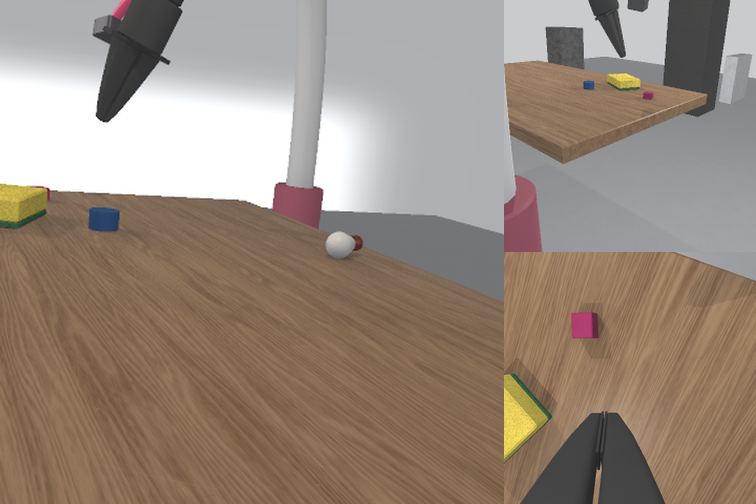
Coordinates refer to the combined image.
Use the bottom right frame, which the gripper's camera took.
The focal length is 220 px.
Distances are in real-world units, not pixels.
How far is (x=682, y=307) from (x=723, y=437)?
127mm

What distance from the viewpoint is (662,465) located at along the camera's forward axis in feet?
0.75

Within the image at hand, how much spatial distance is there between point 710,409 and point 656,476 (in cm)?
9.1

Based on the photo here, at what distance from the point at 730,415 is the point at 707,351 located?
0.06m

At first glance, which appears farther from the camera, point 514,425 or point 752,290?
point 514,425

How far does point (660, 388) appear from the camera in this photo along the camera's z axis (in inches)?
8.45

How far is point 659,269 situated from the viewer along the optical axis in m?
0.20

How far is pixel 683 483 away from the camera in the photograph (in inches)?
8.92

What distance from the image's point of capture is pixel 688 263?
7.50 inches

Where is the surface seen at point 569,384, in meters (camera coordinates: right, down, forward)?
(-0.064, 0.006, 0.235)

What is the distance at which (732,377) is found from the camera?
0.20 metres

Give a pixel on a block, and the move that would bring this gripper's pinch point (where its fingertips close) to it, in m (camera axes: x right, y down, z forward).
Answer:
(584, 325), offset (-0.029, -0.070, 0.091)

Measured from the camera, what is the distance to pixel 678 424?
217mm

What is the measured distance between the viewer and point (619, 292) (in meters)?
0.21

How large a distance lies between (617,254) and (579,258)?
37 mm

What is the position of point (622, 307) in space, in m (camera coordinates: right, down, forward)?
(-0.007, -0.067, 0.209)
